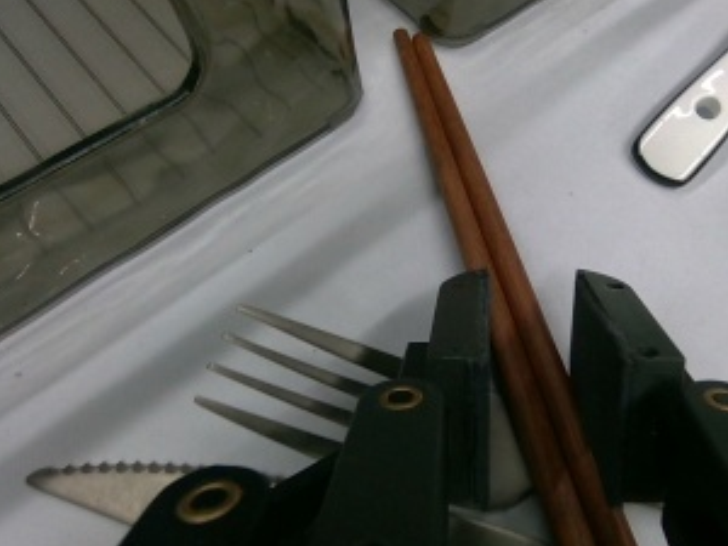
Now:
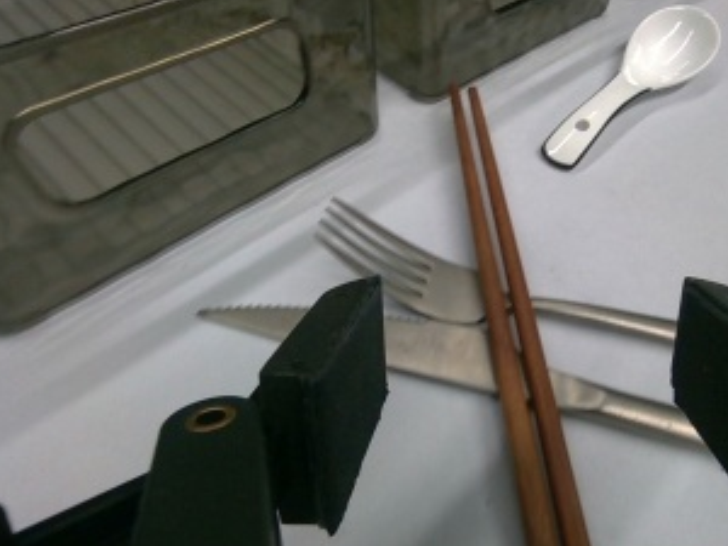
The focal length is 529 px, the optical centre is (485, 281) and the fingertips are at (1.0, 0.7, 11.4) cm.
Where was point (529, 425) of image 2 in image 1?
out of view
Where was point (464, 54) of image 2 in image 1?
out of view
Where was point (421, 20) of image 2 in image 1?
out of view
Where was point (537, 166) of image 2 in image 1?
[624, 176]
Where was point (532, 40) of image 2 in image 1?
out of view
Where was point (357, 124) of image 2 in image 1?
[328, 94]
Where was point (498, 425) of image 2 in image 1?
out of view
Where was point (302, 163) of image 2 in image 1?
[226, 174]
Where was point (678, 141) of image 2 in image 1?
out of view
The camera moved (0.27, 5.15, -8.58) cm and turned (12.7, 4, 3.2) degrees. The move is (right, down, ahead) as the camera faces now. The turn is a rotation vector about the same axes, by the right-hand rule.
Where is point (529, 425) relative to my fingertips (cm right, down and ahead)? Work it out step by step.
Same point in image 1: out of view, so can't triangulate
Estimated depth ~ 15.1 cm
Right of the camera = (x - centre x) * depth / focal length = (529 - 485) * 15.1 / 529 = 1.3 cm
Down from the camera = (y - centre y) * depth / focal length = (425 - 281) * 15.1 / 529 = 4.1 cm
Offset = (right, down, depth) - fingertips = (1.3, 4.1, 15.1) - (1.0, 0.7, 11.4) = (0.3, 3.4, 3.7) cm
Between the fingers? no
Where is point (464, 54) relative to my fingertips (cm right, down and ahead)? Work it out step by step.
Same point in image 1: out of view, so can't triangulate
Estimated depth ~ 23.6 cm
Right of the camera = (x - centre x) * depth / focal length = (464 - 485) * 23.6 / 529 = -0.9 cm
Down from the camera = (y - centre y) * depth / focal length = (54 - 281) * 23.6 / 529 = -10.1 cm
Offset = (right, down, depth) - fingertips = (-0.9, -10.1, 23.6) - (1.0, 0.7, 11.4) = (-1.9, -10.8, 12.2) cm
Between the fingers? no
